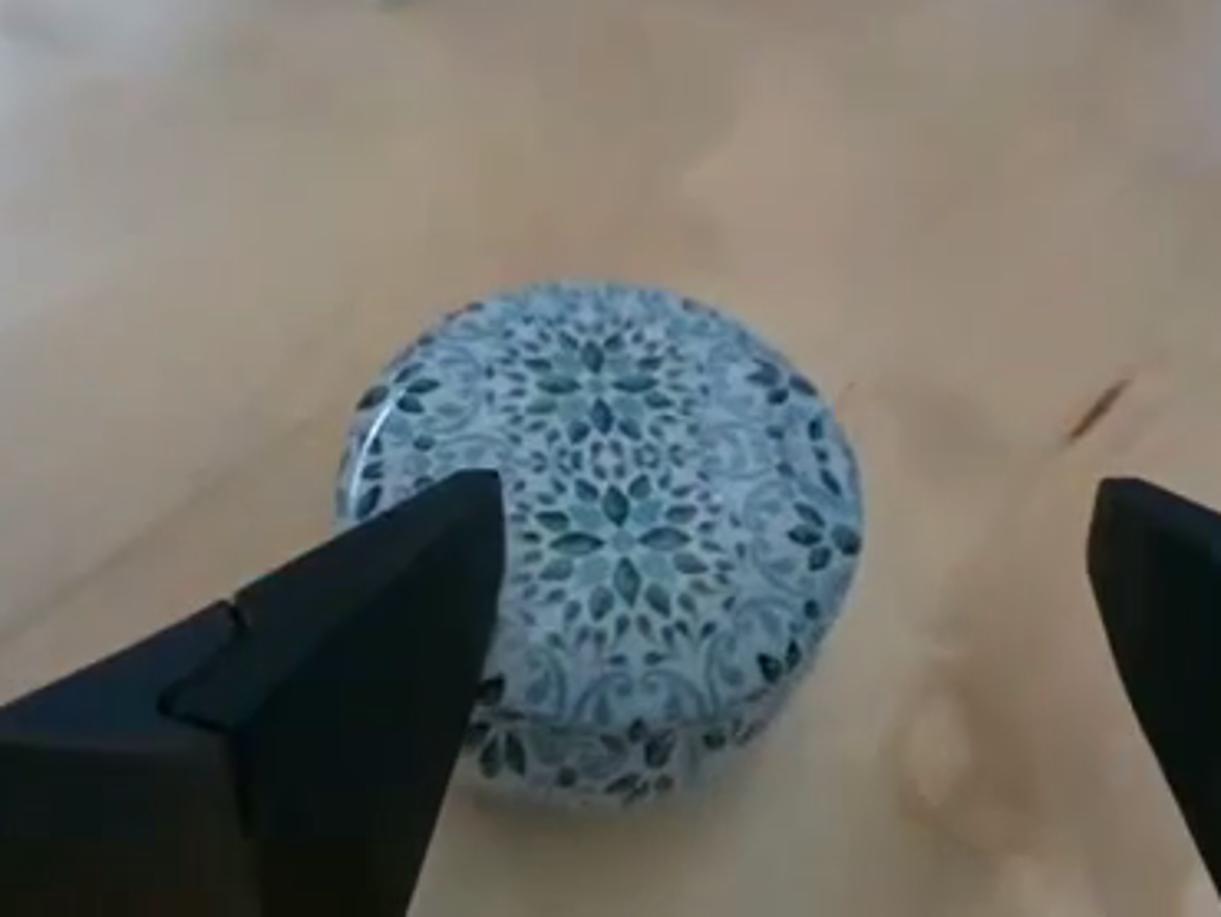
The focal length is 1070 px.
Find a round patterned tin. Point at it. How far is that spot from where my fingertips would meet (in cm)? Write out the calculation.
Where the fingertips would meet: pixel (792, 521), depth ≈ 11.0 cm
Round patterned tin: pixel (602, 539), depth ≈ 11.7 cm
Ahead = object depth − fingertip depth = 11.7 − 11.0 = 0.7 cm
Right of the fingertips ≈ -2.0 cm
Down from the fingertips ≈ 0.3 cm
Distance = √(ahead² + right² + down²) = √(0.7² + (-2.0)² + 0.3²) = 2.1 cm
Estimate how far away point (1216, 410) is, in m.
0.21
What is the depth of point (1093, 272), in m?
0.24
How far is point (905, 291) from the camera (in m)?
0.22
